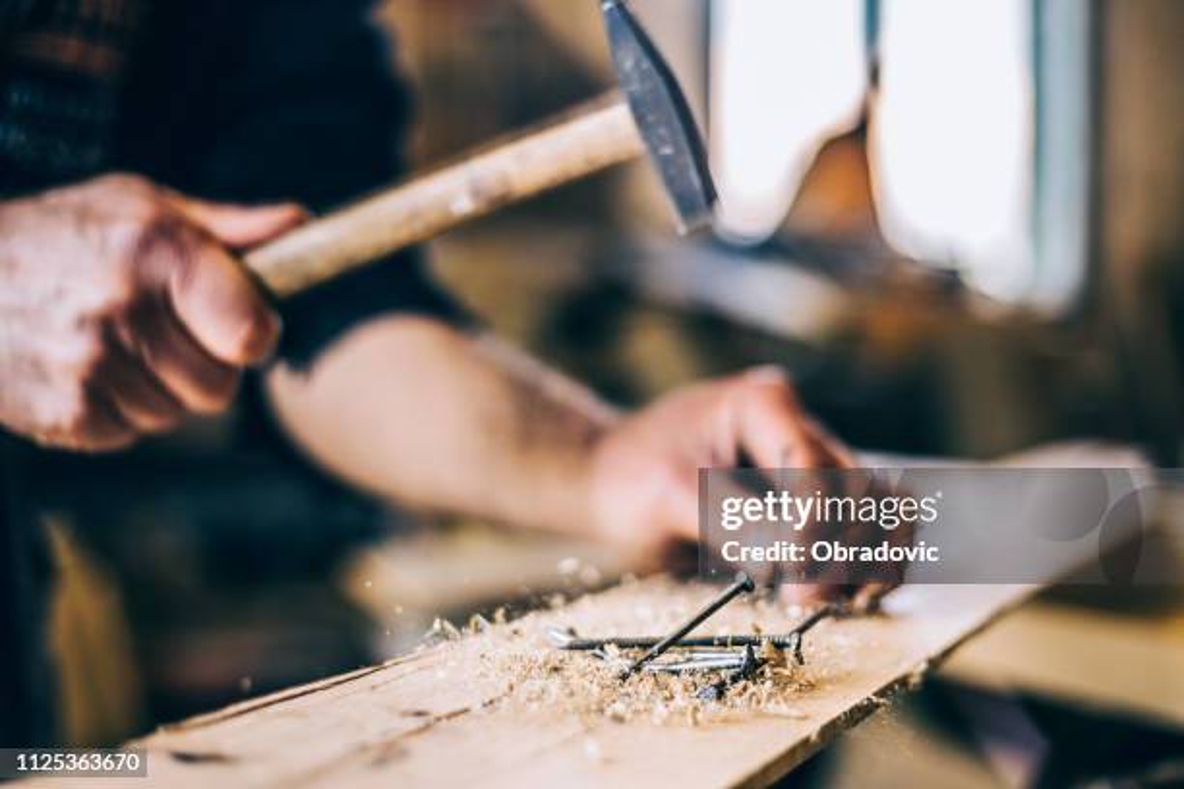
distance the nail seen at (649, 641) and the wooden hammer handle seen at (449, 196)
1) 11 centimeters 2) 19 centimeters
2) 19 centimeters
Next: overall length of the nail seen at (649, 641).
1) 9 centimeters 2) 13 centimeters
1) 9 centimeters
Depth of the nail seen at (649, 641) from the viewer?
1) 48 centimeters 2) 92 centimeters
1) 48 centimeters
